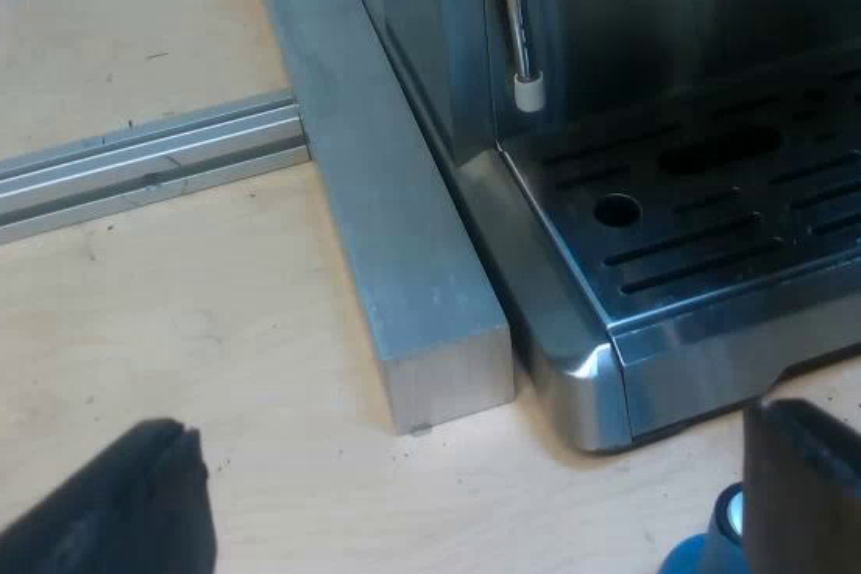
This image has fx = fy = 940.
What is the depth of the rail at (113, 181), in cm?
50.1
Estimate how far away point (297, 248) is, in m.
0.47
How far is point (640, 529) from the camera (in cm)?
35.0
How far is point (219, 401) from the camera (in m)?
0.41
